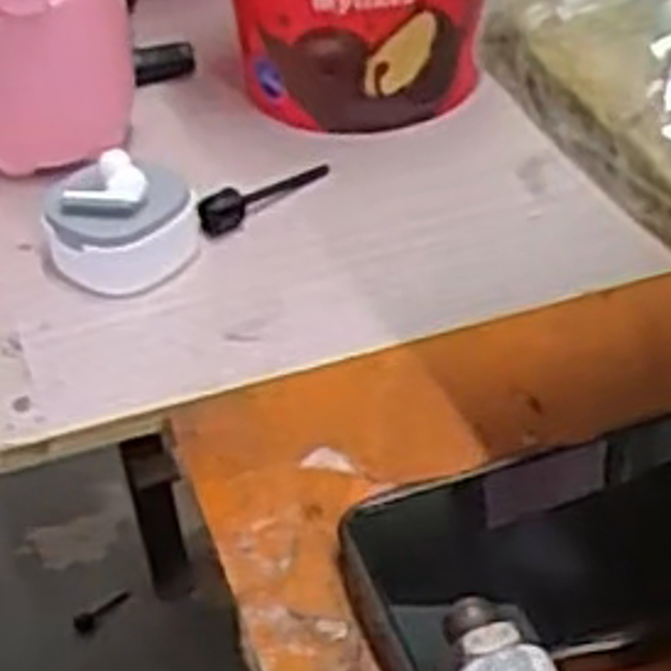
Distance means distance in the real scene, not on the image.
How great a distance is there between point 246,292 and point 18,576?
0.94 meters

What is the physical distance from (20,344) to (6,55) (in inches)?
4.94

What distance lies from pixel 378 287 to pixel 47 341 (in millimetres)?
125

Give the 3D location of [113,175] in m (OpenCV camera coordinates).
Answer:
(-0.082, -0.059, 0.545)

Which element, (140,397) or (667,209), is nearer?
(667,209)

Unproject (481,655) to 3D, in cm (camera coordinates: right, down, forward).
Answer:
(3.2, 7.0, 31.8)

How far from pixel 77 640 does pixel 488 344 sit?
93.2cm

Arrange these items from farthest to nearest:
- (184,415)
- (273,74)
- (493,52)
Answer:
(273,74)
(184,415)
(493,52)

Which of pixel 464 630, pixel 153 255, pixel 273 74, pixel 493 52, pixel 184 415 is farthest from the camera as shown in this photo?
pixel 273 74

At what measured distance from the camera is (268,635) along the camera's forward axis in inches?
16.54

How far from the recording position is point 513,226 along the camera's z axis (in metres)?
0.57

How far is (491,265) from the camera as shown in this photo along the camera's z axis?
21.39 inches

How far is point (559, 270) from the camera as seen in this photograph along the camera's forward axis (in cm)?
53.7

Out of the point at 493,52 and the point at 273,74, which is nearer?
the point at 493,52

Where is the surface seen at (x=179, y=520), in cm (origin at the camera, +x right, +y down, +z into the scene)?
(-15.1, 17.9, 139.8)

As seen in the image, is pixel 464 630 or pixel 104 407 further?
pixel 104 407

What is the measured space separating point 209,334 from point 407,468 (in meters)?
0.11

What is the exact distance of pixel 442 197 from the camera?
58.8 centimetres

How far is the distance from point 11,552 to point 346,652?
3.561ft

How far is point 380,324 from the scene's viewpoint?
0.53 meters

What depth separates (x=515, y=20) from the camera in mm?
408

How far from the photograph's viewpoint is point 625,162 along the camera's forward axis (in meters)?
0.36

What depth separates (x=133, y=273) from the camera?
0.56 meters
